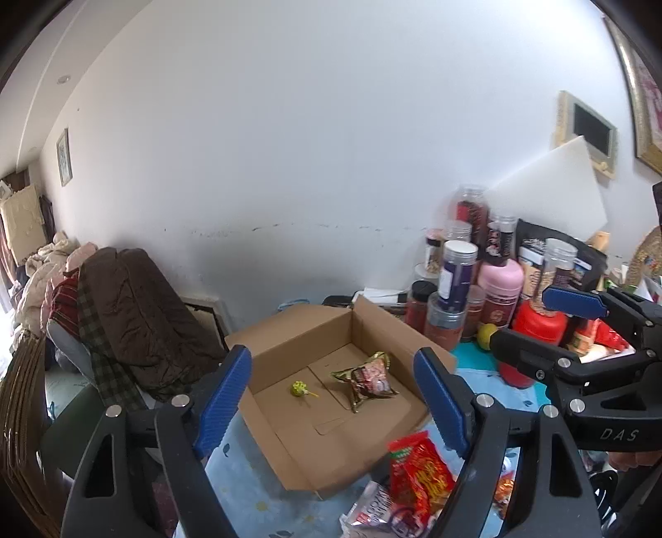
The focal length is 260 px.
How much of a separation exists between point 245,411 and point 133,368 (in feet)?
1.712

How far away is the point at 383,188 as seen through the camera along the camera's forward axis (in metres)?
0.543

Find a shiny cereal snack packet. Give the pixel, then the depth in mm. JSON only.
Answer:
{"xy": [366, 375], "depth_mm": 374}

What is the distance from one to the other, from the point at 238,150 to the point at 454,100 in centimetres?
54.8

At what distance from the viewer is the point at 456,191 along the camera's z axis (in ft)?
1.615

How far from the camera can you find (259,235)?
0.697 metres

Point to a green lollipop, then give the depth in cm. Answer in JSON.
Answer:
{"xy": [298, 387], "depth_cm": 39.4}

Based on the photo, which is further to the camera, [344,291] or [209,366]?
[209,366]

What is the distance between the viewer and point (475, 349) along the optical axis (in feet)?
1.513

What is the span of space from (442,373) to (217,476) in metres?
0.364

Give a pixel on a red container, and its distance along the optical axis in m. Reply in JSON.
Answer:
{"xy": [538, 327], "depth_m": 0.302}

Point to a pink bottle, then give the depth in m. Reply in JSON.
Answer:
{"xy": [499, 290], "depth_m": 0.429}

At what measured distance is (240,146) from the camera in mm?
577

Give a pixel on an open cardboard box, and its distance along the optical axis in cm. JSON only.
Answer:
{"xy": [289, 336], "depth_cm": 41.7}

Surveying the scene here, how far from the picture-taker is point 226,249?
75.6cm

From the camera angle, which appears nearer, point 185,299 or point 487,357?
point 487,357

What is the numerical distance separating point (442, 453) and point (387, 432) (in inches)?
3.77

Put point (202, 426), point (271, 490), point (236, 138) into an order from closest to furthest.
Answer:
1. point (202, 426)
2. point (271, 490)
3. point (236, 138)

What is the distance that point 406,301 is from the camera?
580 mm

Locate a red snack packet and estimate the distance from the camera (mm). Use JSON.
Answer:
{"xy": [421, 467], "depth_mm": 217}

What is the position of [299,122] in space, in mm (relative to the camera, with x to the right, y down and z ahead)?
(-72, -371, 512)

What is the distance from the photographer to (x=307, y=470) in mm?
284

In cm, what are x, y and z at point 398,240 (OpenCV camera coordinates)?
(16.5, -9.7, 59.2)
